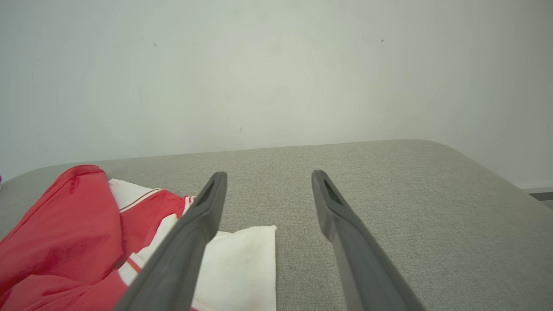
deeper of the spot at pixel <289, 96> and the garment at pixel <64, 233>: spot at pixel <289, 96>
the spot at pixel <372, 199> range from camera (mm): 273
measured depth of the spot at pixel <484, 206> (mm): 249
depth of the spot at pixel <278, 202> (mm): 282
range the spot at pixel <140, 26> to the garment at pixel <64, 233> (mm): 522
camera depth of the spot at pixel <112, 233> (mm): 226
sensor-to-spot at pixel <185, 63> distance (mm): 539
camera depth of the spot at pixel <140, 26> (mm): 506
